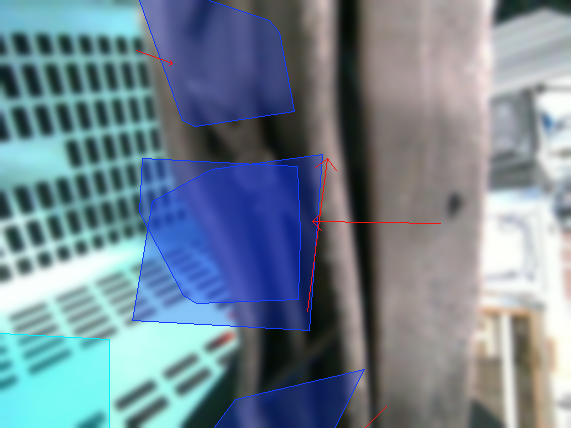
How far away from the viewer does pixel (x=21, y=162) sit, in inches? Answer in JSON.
{"estimate_in": 9.6}
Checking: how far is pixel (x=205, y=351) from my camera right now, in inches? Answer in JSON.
{"estimate_in": 9.2}
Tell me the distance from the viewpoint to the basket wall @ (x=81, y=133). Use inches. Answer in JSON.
{"estimate_in": 10.3}
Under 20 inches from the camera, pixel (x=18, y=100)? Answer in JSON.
{"estimate": true}
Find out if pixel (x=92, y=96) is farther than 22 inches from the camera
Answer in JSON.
{"estimate": false}
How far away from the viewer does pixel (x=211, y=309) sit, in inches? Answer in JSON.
{"estimate_in": 10.6}
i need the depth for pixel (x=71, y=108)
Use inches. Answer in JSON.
{"estimate_in": 10.0}
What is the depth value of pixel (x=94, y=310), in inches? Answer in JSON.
{"estimate_in": 10.6}
